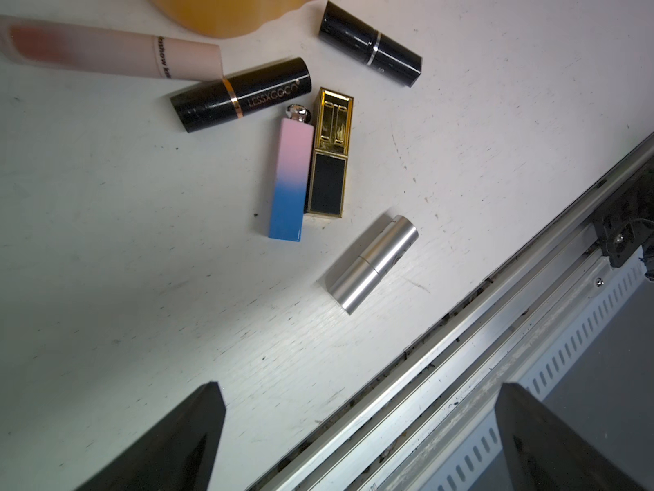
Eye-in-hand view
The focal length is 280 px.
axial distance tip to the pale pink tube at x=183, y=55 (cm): 11.2
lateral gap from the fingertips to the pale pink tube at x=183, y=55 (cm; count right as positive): -9.9
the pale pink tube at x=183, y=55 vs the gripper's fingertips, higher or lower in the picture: higher
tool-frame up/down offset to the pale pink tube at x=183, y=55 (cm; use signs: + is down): -10.5
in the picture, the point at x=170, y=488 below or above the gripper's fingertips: below
